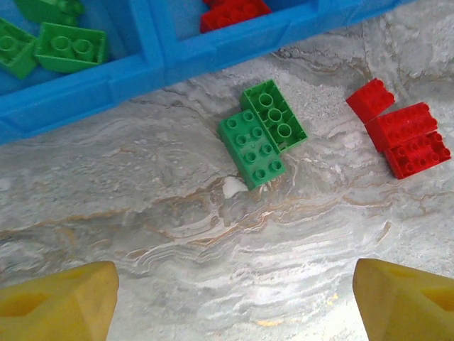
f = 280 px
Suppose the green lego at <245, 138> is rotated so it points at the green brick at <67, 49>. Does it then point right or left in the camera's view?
left
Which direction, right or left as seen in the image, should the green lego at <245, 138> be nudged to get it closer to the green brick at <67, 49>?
left
